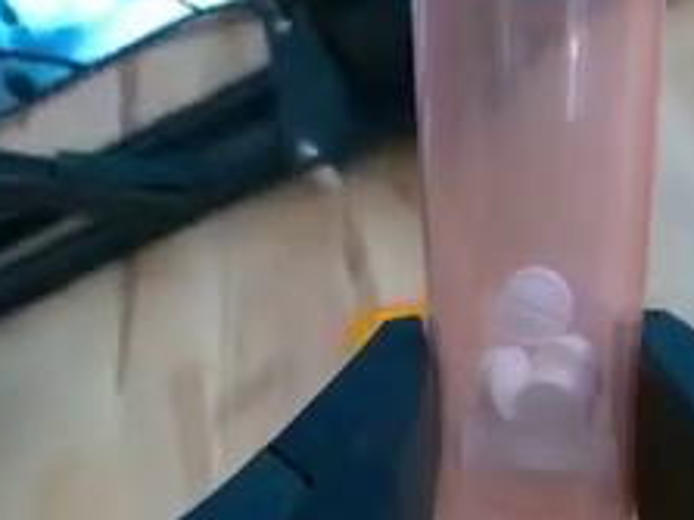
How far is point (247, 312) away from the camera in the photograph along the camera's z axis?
47.1 centimetres

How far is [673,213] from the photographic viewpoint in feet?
1.29

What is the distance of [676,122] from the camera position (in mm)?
419

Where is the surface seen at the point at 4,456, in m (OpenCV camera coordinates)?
(-0.156, 0.089, 0.486)

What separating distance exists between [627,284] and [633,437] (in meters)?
0.01

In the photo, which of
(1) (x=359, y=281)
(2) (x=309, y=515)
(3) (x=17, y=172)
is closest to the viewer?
(2) (x=309, y=515)

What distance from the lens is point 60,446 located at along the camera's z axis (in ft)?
1.56

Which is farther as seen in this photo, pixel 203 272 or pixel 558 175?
pixel 203 272

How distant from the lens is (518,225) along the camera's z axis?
0.09m

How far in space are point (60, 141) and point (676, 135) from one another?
375mm

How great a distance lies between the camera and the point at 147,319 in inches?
19.64

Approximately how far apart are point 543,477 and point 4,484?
16.61 inches

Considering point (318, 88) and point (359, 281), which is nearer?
point (359, 281)

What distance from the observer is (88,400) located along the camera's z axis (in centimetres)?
48.4

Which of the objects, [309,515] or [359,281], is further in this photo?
[359,281]

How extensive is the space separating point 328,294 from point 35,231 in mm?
190

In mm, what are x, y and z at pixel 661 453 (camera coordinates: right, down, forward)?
(27, 17, 86)

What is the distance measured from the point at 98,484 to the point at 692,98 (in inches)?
12.05

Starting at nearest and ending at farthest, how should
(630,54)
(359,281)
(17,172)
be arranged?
(630,54), (359,281), (17,172)

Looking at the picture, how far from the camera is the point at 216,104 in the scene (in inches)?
21.56

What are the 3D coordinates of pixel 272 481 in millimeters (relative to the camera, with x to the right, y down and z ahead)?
(-5, 15, 71)

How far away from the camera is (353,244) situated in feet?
1.53

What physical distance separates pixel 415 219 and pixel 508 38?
370 millimetres
